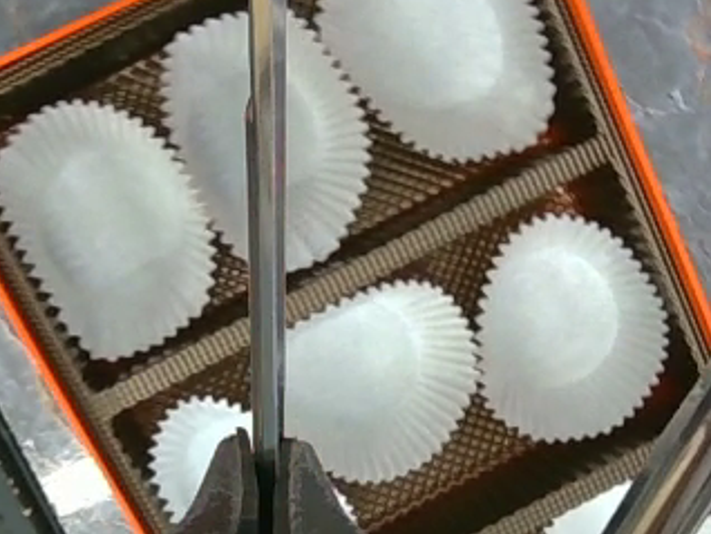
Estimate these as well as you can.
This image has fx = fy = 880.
<question>Report the depth value at pixel column 542, row 494. Report lengths in centimeters. Number only.</question>
<answer>30.7</answer>
<question>Report the depth value at pixel column 220, row 427. Report lengths in centimeters. Number only.</question>
<answer>28.9</answer>
<question>Please estimate how far pixel column 179, row 425 lies from pixel column 144, row 430. Report lengths in centimeters. Number only.</question>
<answer>1.2</answer>
<question>Next, the distance between pixel column 506, row 45 and pixel column 361, row 430. Report lengths in centimeters. Number only.</question>
<answer>14.1</answer>
<question>How far would I have to move to get from pixel column 48, row 65 to pixel column 542, row 494 in a straight line in centimeters? Number only.</question>
<answer>21.7</answer>
<question>distance camera pixel column 48, row 65
Report lengths in centimeters. Number only.</question>
<answer>26.4</answer>
<question>Judge whether pixel column 506, row 45 lies more than 60 centimetres away from the camera. (Y/N)</question>
<answer>N.</answer>
